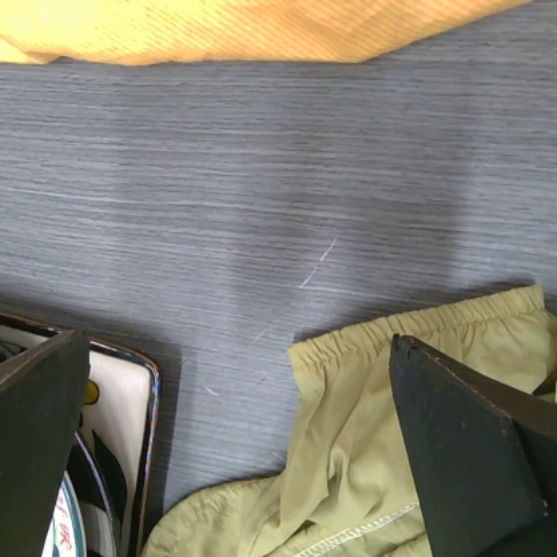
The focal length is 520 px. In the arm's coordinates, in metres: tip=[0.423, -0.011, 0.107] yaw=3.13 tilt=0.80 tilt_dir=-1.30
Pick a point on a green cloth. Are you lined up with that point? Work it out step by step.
Green cloth: pixel (267, 542)
Where the gripper would land, going straight down: (292, 301)
Error right in the picture: about -0.003 m
Error up in the picture: about -0.096 m
Picture right, in the arm's axes = (cos(yaw), sin(yaw)) = (cos(3.13), sin(3.13)) = (-1.000, 0.012)
Picture up, in the arm's axes = (-sin(yaw), cos(yaw)) = (-0.012, -1.000)
Move = error right * picture right + error up * picture up = -0.003 * (-1.000, 0.012) + (-0.096) * (-0.012, -1.000) = (0.004, 0.096) m
New position = tip + move = (0.423, -0.011) + (0.004, 0.096) = (0.427, 0.085) m
Distance to move = sqrt(0.004^2 + 0.096^2) = 0.096 m
Lined up (within 0.02 m)? 0.096 >= 0.02, so no
